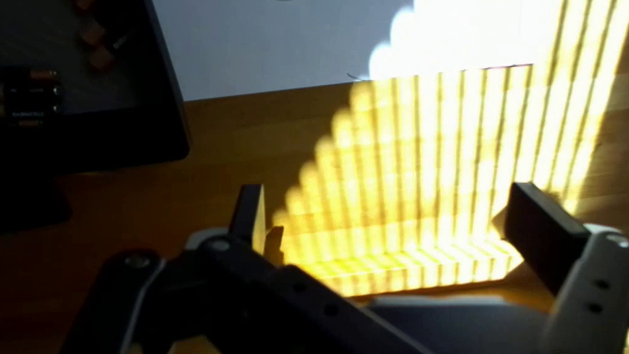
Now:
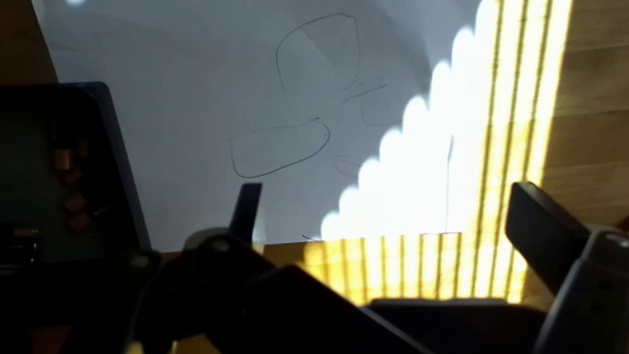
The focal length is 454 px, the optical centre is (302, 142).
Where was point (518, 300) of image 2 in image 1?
[591, 148]
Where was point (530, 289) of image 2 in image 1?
[606, 136]
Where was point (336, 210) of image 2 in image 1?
[387, 40]
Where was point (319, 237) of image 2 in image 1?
[366, 76]
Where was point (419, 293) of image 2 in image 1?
[478, 143]
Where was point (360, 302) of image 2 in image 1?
[411, 155]
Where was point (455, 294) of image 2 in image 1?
[518, 146]
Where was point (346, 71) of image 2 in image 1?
out of view
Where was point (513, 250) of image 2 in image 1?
[592, 87]
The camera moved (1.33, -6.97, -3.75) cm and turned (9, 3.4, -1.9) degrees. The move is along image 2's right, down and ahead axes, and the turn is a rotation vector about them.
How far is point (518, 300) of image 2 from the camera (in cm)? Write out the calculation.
Match in image 1: (591, 148)
Lens distortion: small
Without the rotation = (591, 148) rotated by (-9, -3.4, 1.9) degrees = (557, 228)
Shift in y = 228 - 300 = -72 px
Pixels from centre = 228 - 142 = 86 px
Depth = (focal length × move down - pixels from centre × move ahead) / shift = (454 × (-6.97) - 86 × (-3.75)) / (-72) = (-3164.38 - (-322.5)) / (-72) = -2841.88 / (-72) = 39.5 cm
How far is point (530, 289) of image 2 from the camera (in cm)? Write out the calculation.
Match in image 1: (606, 136)
Lens distortion: small
Without the rotation = (606, 136) rotated by (-9, -3.4, 1.9) degrees = (571, 216)
Shift in y = 216 - 289 = -73 px
Pixels from centre = 216 - 142 = 74 px
Depth = (focal length × move down - pixels from centre × move ahead) / shift = (454 × (-6.97) - 74 × (-3.75)) / (-73) = (-3164.38 - (-277.5)) / (-73) = -2886.88 / (-73) = 39.5 cm
